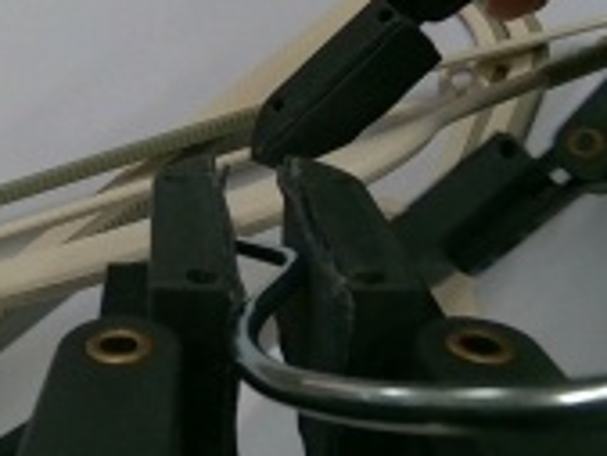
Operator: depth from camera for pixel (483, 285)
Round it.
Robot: It's 0.23 m away.
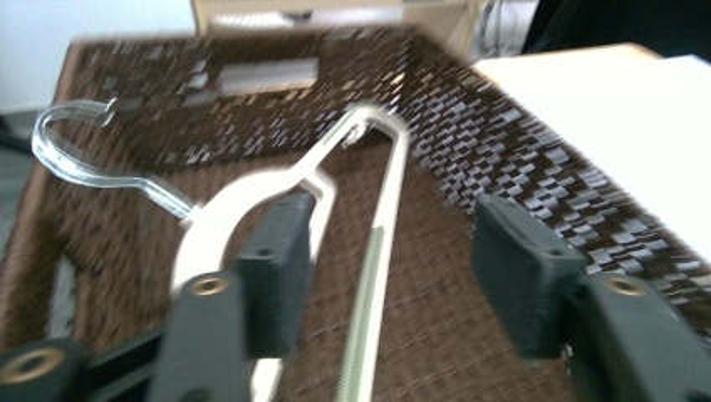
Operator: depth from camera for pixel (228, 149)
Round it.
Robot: It's 0.33 m away.
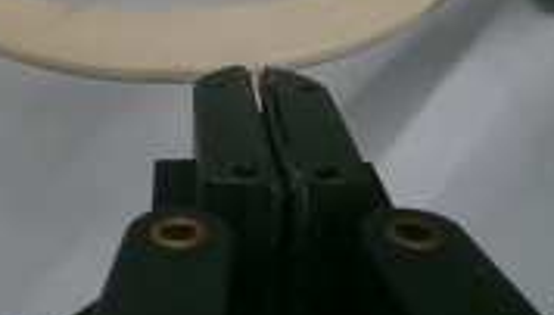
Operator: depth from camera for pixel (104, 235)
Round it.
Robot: It's 0.16 m away.
